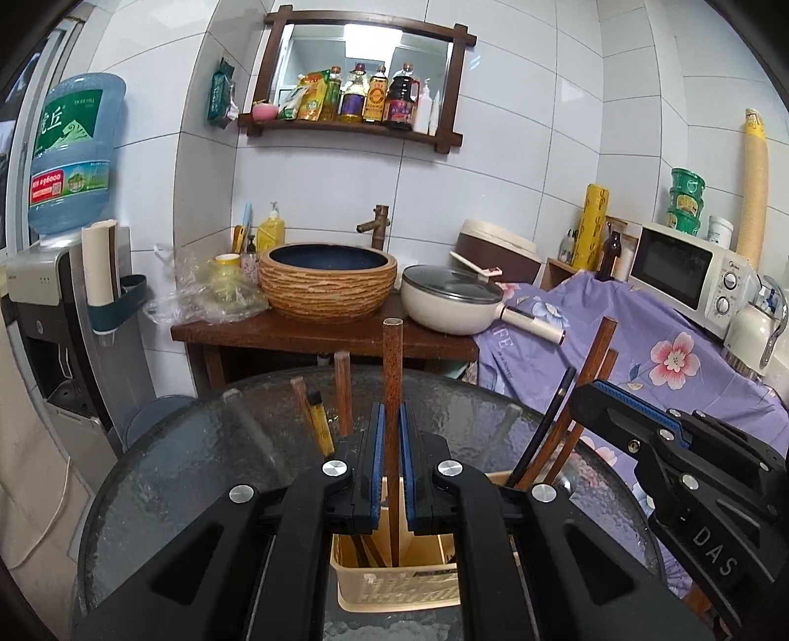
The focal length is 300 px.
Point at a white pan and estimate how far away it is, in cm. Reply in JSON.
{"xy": [450, 301], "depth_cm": 71.3}
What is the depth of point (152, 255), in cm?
58.2
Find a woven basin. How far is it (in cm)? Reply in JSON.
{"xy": [308, 281], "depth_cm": 65.9}
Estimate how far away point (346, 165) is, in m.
0.931
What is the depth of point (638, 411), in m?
0.086
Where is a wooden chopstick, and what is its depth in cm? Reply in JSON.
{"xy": [606, 328], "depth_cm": 10.6}
